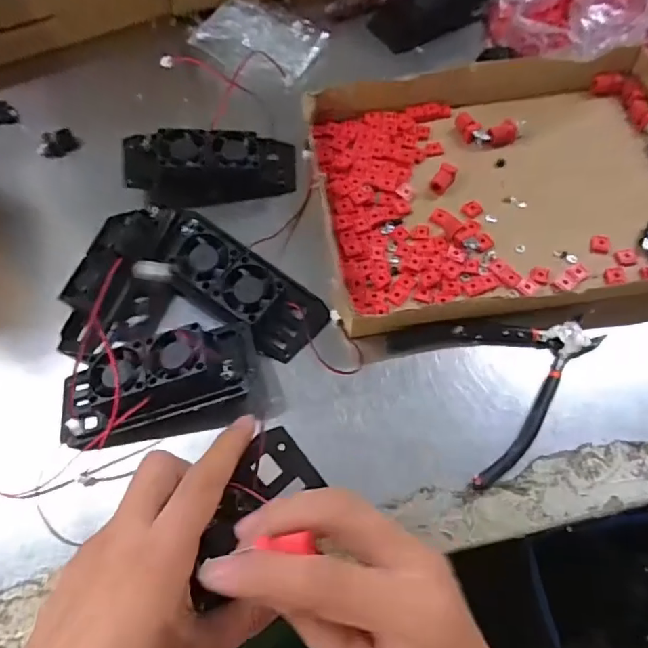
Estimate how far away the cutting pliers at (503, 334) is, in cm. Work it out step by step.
Edges: (388, 337), (604, 337)
Physical span across the line of sight ≈ 14.9 cm
Span in the image = 604 - 388 = 216 px
Focal length ≈ 530 px
Distance = focal length · physical span / span in the image = 530 · 14.9 / 216 = 36.6 cm
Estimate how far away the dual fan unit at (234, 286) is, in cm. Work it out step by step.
Edges: (168, 231), (316, 337)
Physical span across the line of sight ≈ 13.2 cm
Span in the image = √((316 - 168)² + (337 - 231)²) = 182 px
Distance = focal length · physical span / span in the image = 530 · 13.2 / 182 = 38.4 cm
